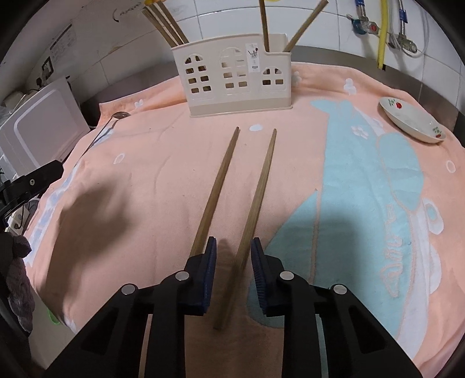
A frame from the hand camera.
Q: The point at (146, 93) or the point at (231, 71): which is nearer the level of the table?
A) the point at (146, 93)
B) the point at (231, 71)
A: A
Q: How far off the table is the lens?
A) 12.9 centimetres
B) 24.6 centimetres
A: A
